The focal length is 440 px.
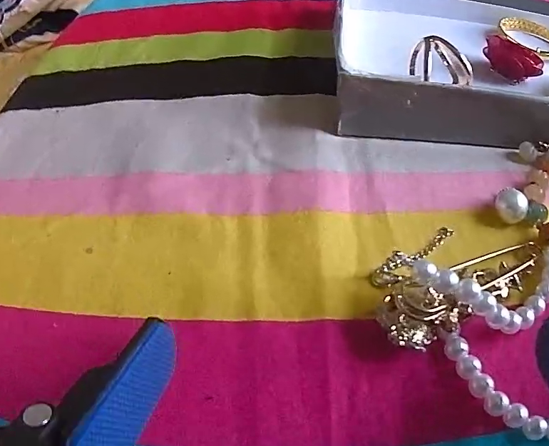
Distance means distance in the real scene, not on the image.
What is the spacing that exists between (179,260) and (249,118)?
88 millimetres

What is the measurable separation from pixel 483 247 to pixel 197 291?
10.5 cm

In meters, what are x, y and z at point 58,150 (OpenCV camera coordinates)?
(-0.112, -0.034, 0.205)

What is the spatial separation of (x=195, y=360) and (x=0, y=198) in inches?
5.23

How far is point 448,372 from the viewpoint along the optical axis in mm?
121

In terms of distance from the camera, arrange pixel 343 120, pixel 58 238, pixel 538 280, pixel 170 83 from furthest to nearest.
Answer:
1. pixel 170 83
2. pixel 343 120
3. pixel 58 238
4. pixel 538 280

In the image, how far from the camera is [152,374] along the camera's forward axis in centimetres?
10.5

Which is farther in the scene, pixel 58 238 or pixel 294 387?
pixel 58 238

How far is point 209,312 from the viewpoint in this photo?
14.2 cm

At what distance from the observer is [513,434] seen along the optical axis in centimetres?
10.5

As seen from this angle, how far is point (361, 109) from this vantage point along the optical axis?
0.18m

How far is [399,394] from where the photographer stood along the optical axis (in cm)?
11.9

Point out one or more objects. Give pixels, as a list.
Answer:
- necklace (501, 322)

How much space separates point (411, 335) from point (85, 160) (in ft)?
0.54

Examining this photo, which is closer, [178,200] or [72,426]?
[72,426]

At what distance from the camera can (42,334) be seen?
0.14 m

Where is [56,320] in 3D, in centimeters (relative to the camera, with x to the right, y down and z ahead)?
(-7.9, 3.5, 14.2)

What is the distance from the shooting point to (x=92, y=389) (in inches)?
3.32
